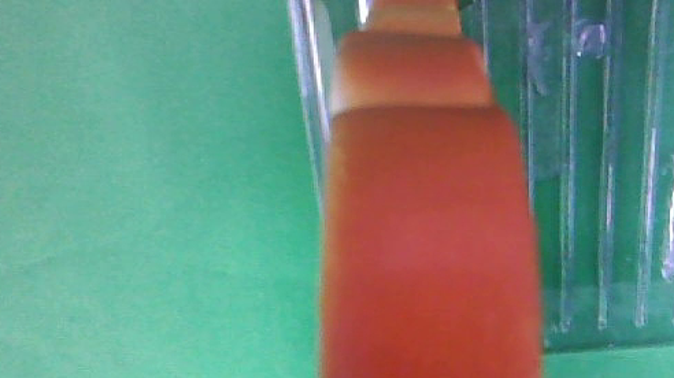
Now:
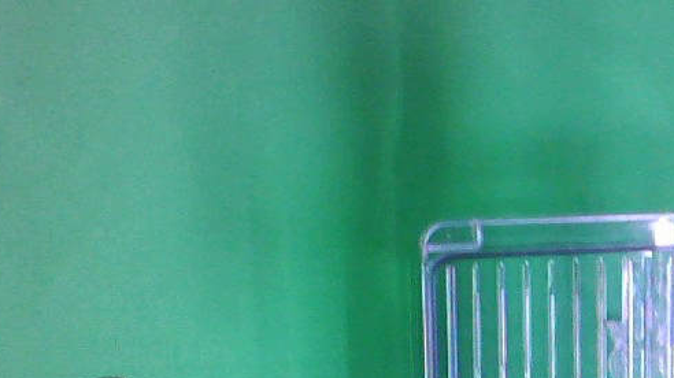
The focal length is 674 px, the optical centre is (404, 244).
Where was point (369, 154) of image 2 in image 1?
out of view
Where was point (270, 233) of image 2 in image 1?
out of view
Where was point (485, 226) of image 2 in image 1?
out of view
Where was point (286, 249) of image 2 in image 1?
out of view
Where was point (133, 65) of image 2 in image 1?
out of view
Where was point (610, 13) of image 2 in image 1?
out of view
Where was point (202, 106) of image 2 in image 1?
out of view
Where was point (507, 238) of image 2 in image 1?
out of view
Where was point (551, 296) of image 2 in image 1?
out of view
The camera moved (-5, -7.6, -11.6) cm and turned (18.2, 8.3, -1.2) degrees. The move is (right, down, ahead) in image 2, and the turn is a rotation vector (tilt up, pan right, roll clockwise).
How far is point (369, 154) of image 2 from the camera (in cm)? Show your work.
Match in image 1: out of view, so can't triangulate
Estimated depth ≈ 28.1 cm
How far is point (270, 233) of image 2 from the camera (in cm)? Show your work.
Match in image 1: out of view, so can't triangulate
Estimated depth ≈ 27.9 cm
